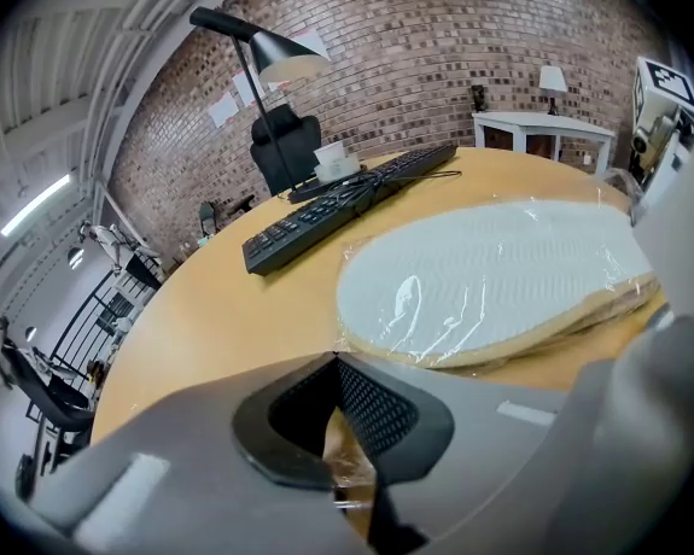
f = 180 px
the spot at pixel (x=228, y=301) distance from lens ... 8.5 in
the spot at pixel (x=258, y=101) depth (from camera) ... 10.0 in
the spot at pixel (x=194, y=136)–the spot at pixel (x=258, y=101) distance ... 78.5 in
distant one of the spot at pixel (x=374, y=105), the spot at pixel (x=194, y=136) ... the spot at pixel (x=194, y=136)
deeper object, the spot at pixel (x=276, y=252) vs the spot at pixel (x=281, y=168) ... the spot at pixel (x=281, y=168)
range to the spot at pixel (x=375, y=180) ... 9.0 in
